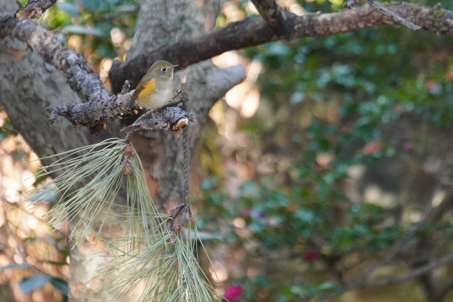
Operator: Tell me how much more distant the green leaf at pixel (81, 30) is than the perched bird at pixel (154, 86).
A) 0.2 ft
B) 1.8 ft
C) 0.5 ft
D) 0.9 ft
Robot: B
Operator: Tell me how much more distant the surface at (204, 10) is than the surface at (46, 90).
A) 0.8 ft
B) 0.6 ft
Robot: A
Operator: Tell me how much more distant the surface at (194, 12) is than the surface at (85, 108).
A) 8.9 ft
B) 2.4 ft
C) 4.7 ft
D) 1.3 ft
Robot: D
